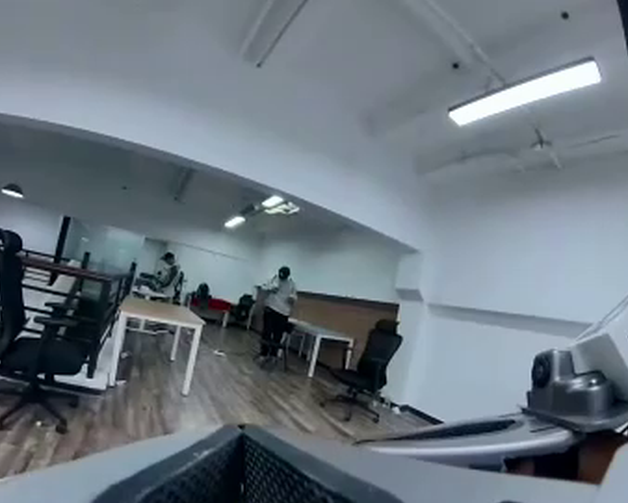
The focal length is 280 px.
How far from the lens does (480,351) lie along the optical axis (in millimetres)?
3109

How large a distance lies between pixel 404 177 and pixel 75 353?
4082 mm

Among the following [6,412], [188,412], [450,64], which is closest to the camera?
[6,412]

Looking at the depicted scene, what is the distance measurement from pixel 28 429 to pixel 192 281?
171.68 inches

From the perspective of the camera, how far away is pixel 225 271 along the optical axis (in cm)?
559.6

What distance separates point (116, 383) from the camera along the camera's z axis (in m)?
1.931

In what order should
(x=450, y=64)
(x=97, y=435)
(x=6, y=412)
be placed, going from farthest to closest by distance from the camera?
(x=450, y=64)
(x=97, y=435)
(x=6, y=412)

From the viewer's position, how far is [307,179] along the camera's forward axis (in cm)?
292.8

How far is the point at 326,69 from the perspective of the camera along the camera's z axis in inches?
110.30

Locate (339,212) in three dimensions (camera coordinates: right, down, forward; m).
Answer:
(0.275, -0.422, 3.121)

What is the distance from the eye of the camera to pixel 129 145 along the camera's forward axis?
2.005 m

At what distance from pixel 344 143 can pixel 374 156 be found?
0.479 m

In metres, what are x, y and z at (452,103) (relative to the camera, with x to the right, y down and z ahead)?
(1.470, -1.529, 2.787)

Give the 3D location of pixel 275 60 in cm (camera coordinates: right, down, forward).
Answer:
(-30.2, -201.7, 270.8)

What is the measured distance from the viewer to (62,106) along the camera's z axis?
1.620 meters

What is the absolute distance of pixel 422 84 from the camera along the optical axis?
2.782 metres

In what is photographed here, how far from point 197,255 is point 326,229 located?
276.4cm

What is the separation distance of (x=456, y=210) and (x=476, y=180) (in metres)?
0.473

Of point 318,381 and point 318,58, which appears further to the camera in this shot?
point 318,381

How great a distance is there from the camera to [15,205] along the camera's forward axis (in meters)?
3.400

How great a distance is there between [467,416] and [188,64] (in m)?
4.784

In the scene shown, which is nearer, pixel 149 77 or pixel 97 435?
pixel 97 435

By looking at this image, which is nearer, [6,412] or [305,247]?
[6,412]
